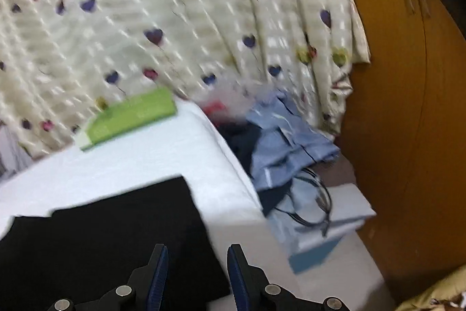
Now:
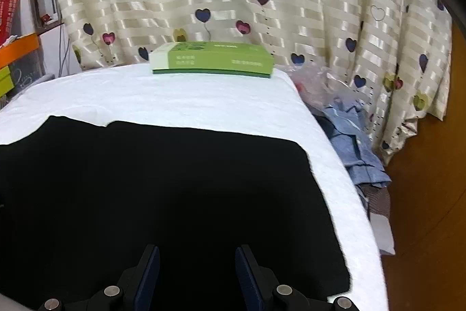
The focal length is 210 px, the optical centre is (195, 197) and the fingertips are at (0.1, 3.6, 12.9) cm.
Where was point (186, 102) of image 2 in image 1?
[103, 174]
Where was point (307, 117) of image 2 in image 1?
[202, 144]
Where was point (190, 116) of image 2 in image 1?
[108, 184]
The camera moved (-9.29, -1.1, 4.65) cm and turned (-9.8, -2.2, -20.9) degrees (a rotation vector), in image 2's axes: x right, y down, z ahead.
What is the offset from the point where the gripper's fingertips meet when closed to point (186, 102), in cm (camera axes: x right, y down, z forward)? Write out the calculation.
Match in image 1: (103, 174)
Lens distortion: too large to triangulate
Depth ≈ 26.9 cm
Right of the camera ≈ -1.2 cm
Down from the camera ≈ -13.1 cm
From the fingertips = (right, down, depth) - fingertips = (-1.2, -13.1, 26.9) - (0.1, 3.6, 12.9) = (-1.3, -16.7, 14.0) cm
Would the fingertips close on that exact spot? no
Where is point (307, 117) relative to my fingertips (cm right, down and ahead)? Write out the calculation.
Match in image 1: (202, 144)
Lens distortion: too large to triangulate
Depth ≈ 25.1 cm
Right of the camera ≈ 15.9 cm
Down from the camera ≈ -11.4 cm
From the fingertips = (right, down, depth) - fingertips = (15.9, -11.4, 25.1) - (0.1, 3.6, 12.9) = (15.8, -15.0, 12.2) cm
Would the fingertips close on that exact spot? no
